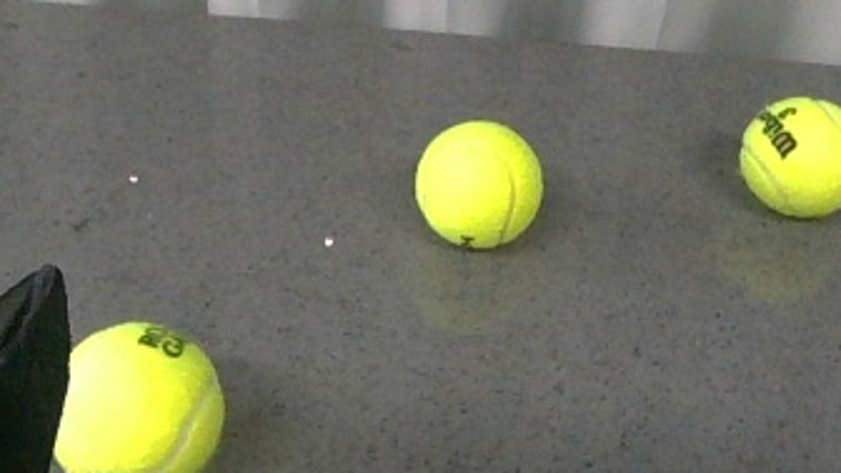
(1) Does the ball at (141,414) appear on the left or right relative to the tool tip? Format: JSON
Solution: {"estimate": "left"}
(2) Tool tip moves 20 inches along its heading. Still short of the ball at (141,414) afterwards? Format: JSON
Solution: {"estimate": false}
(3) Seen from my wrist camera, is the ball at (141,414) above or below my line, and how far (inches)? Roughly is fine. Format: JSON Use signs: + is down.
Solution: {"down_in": 8}
